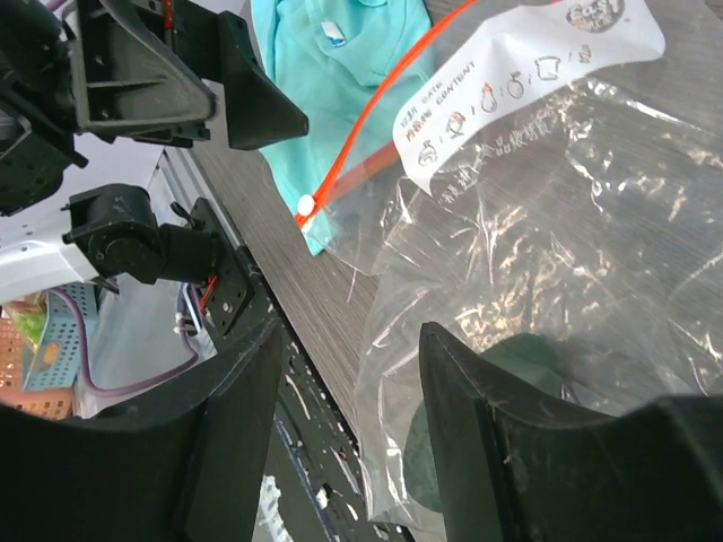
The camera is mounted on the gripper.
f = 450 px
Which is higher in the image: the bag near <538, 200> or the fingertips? The bag near <538, 200>.
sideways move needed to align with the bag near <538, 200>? Right by 10.7 cm.
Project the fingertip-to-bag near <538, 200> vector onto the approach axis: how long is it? 11.4 cm.
